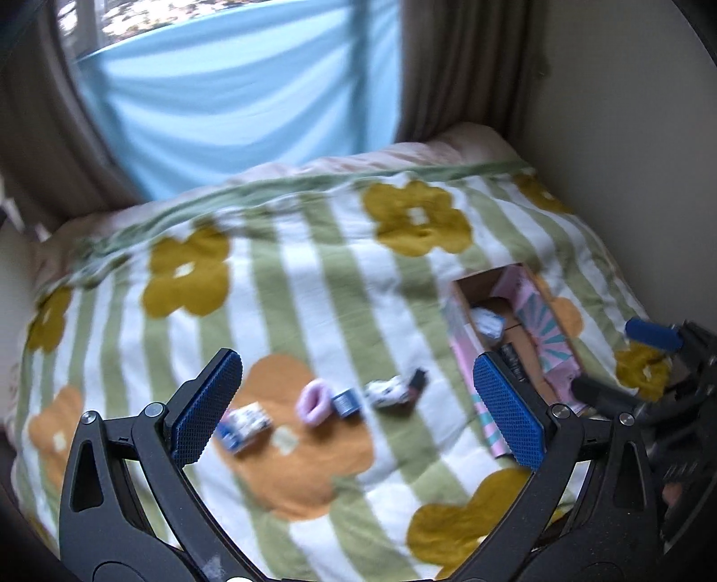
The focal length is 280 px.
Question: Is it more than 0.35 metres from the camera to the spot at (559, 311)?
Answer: yes

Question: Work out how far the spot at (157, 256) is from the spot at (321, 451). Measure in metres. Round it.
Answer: about 0.59 metres

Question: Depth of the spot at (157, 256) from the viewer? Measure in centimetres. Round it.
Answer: about 56 centimetres

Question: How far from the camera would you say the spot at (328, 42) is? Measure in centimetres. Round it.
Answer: about 67 centimetres

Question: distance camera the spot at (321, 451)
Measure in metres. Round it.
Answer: about 0.37 metres

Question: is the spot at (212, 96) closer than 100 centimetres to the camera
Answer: yes

